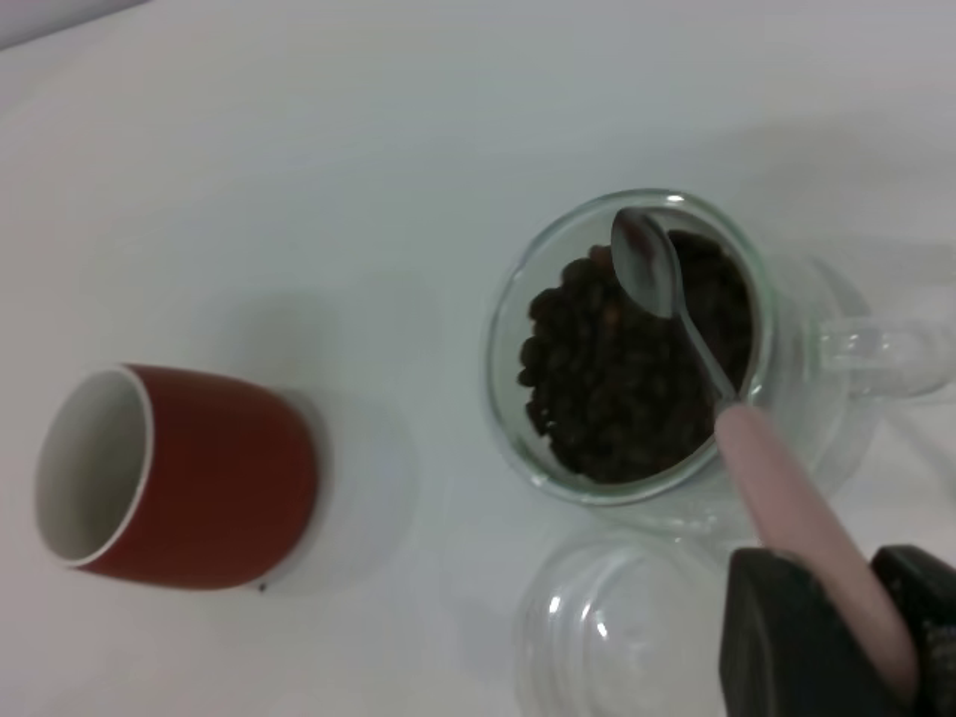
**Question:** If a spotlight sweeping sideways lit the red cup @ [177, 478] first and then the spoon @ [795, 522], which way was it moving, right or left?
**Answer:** right

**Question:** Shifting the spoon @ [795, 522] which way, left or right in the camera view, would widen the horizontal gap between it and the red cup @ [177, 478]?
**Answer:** right

